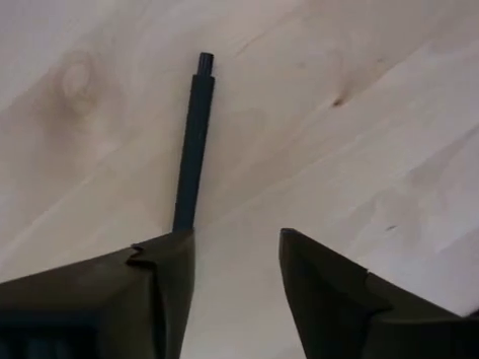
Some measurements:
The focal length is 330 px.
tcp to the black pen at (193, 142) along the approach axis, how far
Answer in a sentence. In the pointing direction, the distance still to close between the jaws and the black pen at (193, 142) is 5.0 centimeters.
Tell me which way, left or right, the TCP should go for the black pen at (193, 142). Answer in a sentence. To grasp the black pen at (193, 142), the jaws have to slide left.
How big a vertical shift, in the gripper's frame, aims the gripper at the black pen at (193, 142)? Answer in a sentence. The gripper-frame vertical offset from the gripper line to the black pen at (193, 142) comes out to 2.3 centimeters up.
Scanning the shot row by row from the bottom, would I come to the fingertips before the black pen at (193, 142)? Yes.
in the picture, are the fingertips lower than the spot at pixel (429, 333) No.
